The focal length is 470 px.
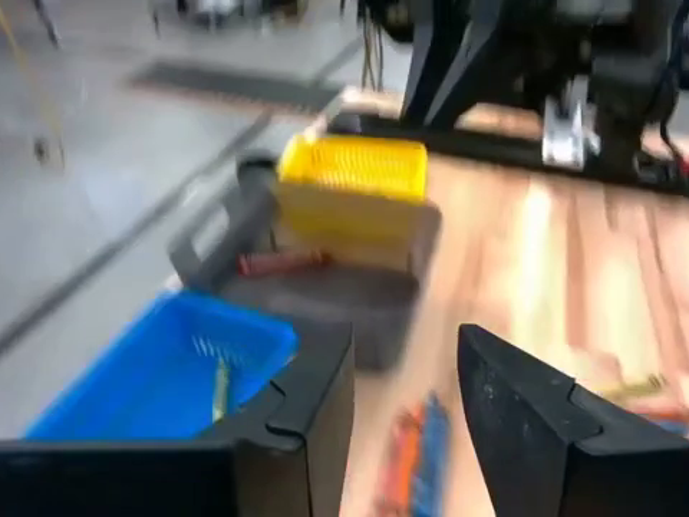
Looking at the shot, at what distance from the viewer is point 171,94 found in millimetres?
2888

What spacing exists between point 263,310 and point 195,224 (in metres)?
0.094

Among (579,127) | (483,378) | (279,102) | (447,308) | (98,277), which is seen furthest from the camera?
(279,102)

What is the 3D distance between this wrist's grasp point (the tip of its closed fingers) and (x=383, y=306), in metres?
0.311

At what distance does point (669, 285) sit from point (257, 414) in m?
0.489

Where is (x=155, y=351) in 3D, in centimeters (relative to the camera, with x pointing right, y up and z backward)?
(-14.0, -6.9, -35.1)

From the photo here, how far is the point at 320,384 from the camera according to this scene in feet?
0.241

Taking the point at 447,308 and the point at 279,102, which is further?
the point at 279,102

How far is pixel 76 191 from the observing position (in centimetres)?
209.8

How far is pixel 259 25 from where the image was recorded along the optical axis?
394.3 cm

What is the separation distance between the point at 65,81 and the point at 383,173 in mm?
3272

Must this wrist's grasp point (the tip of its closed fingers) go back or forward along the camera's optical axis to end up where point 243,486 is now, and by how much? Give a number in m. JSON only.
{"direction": "back", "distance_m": 0.073}

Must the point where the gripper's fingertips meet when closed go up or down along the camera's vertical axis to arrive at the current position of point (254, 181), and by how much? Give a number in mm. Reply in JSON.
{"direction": "up", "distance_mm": 94}

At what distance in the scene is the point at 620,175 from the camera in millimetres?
553

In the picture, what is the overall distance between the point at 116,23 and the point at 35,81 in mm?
1215

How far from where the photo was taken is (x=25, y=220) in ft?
6.383

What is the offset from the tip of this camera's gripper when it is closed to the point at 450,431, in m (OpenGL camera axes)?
(0.060, -0.103, -0.217)

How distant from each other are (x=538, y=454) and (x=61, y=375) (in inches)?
62.21

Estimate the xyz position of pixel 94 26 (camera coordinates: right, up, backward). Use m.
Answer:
(-2.041, 1.893, -3.877)

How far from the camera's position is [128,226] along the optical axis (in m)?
1.901

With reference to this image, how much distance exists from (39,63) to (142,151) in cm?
164.4

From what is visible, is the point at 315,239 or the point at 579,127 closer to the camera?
the point at 315,239

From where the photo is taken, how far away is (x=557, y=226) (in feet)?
1.645

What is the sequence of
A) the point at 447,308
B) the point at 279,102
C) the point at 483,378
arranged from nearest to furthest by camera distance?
the point at 483,378
the point at 447,308
the point at 279,102

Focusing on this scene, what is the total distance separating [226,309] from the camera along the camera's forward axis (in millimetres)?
344

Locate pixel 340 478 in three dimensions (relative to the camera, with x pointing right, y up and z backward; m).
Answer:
(-0.001, -0.040, -0.085)

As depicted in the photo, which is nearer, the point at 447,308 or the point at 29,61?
the point at 447,308
